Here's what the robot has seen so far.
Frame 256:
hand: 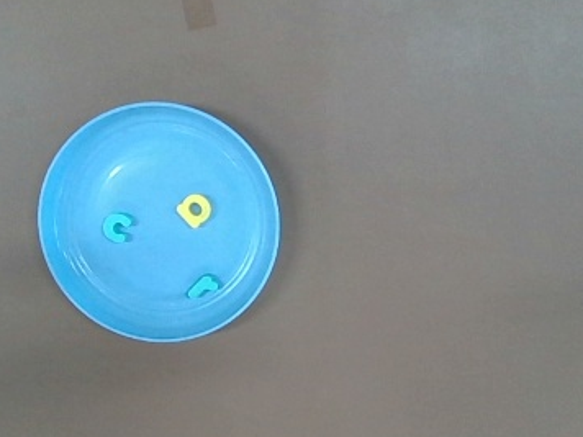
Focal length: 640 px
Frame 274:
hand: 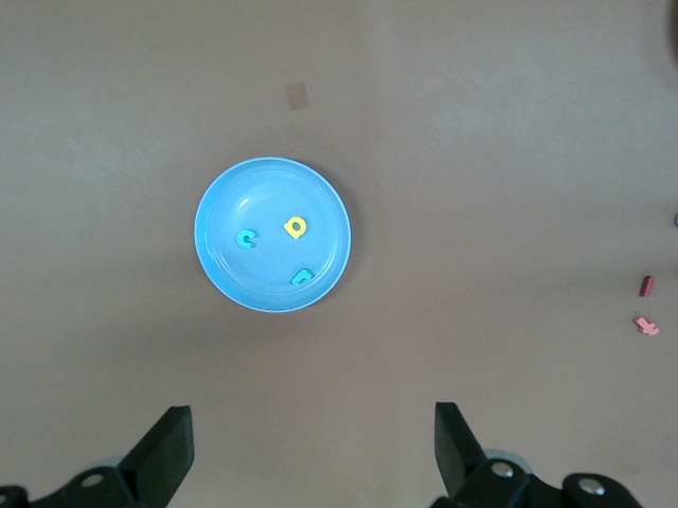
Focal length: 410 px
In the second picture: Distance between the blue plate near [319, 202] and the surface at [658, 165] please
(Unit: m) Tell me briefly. Roughly 0.428 m in a straight line.
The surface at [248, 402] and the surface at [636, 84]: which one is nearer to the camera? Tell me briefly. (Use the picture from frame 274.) The surface at [636, 84] is the nearer one.
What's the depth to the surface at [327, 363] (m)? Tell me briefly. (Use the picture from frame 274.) About 0.576 m.
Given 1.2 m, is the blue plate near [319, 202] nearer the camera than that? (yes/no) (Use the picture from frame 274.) Yes
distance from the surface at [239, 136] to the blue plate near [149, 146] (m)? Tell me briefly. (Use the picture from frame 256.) ~0.074 m
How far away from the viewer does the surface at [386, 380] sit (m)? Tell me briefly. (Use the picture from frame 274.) The depth is 0.579 m.
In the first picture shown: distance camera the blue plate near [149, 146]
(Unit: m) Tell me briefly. Roughly 0.521 m.
